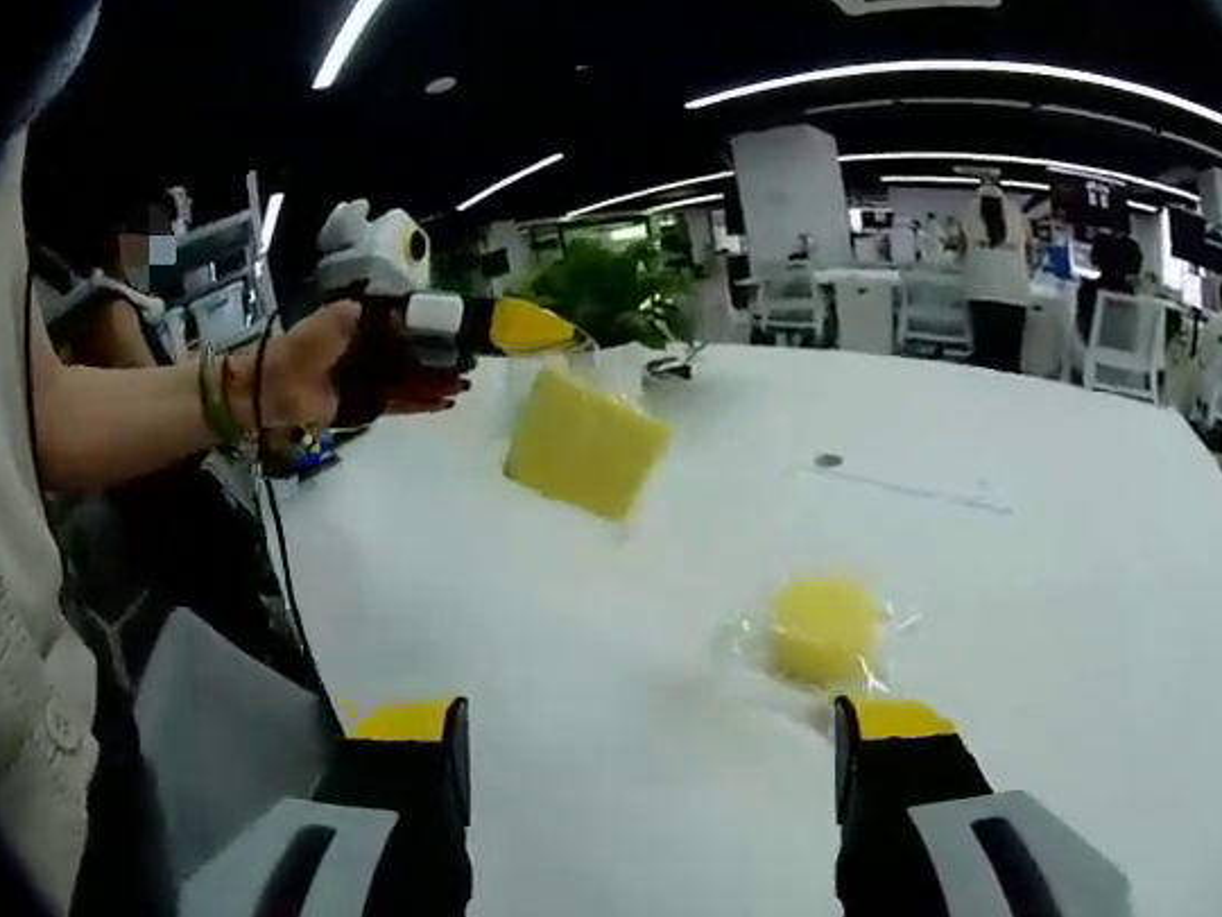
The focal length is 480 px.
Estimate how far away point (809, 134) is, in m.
4.108
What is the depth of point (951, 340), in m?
2.465
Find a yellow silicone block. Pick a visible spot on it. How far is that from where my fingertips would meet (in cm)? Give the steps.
Where the fingertips would meet: at (690, 688), depth ~ 12.8 cm
Yellow silicone block: at (589, 449), depth ~ 26.6 cm
Forward = object depth - fingertip depth = 26.6 - 12.8 = 13.8 cm
Right of the fingertips ~ -4.5 cm
Down from the fingertips ~ -8.0 cm
Total distance = sqrt(forward**2 + right**2 + down**2) = sqrt(13.8**2 + (-4.5)**2 + (-8.0)**2) = 16.6 cm
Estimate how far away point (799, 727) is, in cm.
27.7
